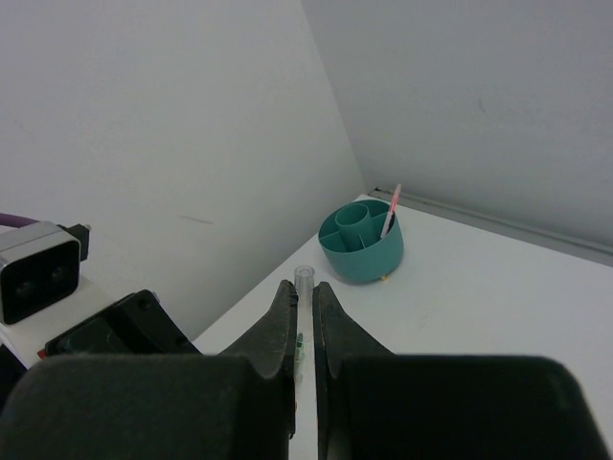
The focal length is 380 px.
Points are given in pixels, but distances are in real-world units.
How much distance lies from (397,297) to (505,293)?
0.552 ft

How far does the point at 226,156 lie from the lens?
787 millimetres

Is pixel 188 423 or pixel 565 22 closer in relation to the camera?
pixel 188 423

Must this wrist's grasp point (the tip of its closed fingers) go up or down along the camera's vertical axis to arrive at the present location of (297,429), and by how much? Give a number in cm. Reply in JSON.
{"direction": "down", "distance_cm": 25.7}

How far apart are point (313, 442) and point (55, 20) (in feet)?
2.373

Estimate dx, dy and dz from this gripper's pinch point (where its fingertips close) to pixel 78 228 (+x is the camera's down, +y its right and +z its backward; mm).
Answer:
(-26, -134, -69)

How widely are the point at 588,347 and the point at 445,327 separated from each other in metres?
0.177

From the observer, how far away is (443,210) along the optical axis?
817 mm

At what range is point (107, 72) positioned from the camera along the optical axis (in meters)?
0.621

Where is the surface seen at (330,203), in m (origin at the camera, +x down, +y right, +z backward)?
(-0.076, 0.052, -0.996)

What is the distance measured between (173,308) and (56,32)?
0.536 m

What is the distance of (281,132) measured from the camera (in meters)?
0.848

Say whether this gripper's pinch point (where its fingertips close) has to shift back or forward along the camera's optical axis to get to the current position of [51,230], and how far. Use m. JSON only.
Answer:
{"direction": "forward", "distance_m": 0.052}

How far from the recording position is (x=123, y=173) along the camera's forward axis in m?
0.679

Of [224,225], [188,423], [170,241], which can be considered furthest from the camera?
[224,225]

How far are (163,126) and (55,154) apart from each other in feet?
0.597

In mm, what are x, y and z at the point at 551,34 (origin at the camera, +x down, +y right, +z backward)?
(-264, 319, -495)

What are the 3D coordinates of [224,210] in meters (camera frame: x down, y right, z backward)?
(-0.048, -0.188, -0.818)

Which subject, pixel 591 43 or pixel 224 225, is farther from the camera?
pixel 224 225

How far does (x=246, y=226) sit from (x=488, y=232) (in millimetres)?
505

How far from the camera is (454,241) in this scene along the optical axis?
69.6 centimetres

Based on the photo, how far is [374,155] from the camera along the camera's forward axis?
934 millimetres

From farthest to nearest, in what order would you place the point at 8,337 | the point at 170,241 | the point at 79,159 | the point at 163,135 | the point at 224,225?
the point at 224,225 > the point at 170,241 > the point at 163,135 > the point at 79,159 > the point at 8,337

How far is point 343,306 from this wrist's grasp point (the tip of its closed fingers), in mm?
543

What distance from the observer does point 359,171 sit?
1022 millimetres

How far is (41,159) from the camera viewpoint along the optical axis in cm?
60.3

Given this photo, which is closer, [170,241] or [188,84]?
[188,84]
